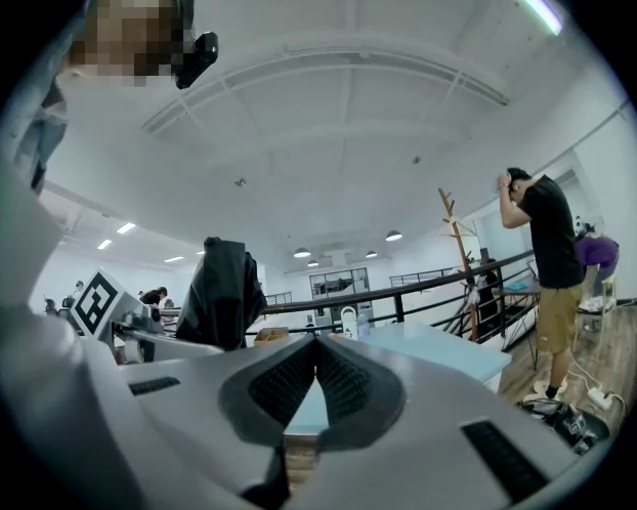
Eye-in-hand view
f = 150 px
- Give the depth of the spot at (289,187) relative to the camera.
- 361.5 cm, roughly.
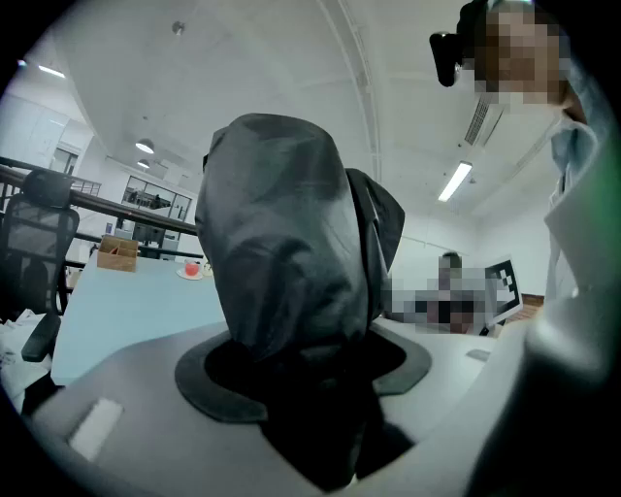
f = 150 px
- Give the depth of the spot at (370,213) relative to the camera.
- 9.7 cm, roughly.
